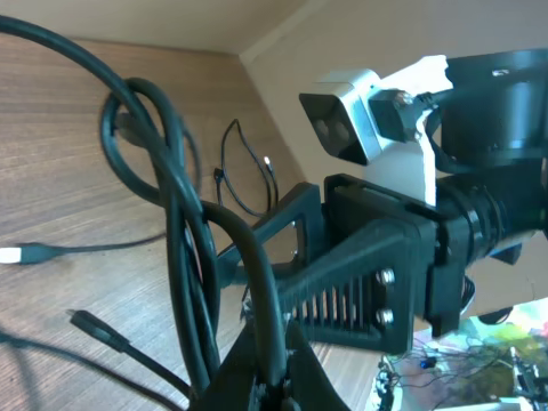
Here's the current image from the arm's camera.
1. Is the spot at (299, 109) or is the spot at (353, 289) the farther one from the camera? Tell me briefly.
The spot at (299, 109) sits farther back.
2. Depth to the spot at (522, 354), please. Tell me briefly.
Somewhere near 207.7 cm.
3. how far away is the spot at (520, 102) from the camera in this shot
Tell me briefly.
About 18.1 cm.
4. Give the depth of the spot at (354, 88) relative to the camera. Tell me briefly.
I'd estimate 16.0 cm.
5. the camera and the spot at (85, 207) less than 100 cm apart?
yes
